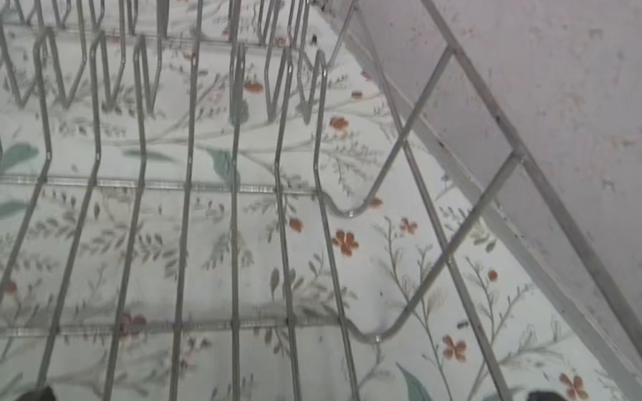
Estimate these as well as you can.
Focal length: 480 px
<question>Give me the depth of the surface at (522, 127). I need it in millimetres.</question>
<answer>approx. 379 millimetres</answer>
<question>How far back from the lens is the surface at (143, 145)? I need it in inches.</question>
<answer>approx. 12.2 inches</answer>
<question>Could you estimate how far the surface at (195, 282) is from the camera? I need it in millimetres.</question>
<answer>approx. 258 millimetres</answer>
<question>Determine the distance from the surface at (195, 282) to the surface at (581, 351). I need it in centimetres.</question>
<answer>approx. 21.4 centimetres</answer>
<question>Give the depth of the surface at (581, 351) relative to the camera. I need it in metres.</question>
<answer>approx. 0.284 metres</answer>
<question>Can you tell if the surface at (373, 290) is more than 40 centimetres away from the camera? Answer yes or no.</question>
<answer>no</answer>
